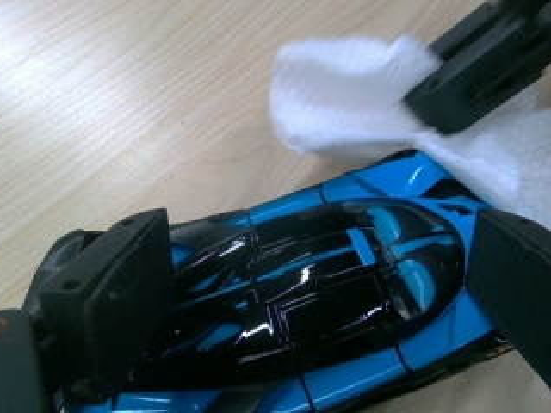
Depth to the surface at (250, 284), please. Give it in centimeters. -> 8.7 cm
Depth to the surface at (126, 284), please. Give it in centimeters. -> 7.1 cm
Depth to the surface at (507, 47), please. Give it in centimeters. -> 10.9 cm
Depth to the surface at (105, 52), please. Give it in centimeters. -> 22.3 cm
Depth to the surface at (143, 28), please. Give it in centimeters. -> 23.6 cm
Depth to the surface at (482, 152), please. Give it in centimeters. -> 11.3 cm
